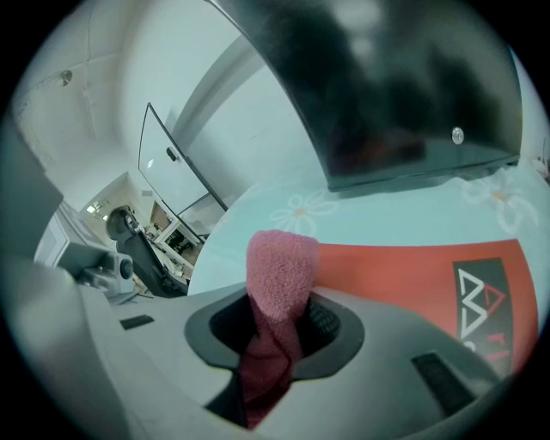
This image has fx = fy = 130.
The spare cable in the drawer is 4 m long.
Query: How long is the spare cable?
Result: The spare cable is 4 m long.
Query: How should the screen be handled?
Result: Gently, without pressing on its surface.
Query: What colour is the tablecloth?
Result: The tablecloth is pale blue-green with white flowers.
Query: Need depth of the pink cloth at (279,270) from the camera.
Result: about 69 mm
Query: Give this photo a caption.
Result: A fisheye view of a robot gripper and a cloth at a table with a dark screen.
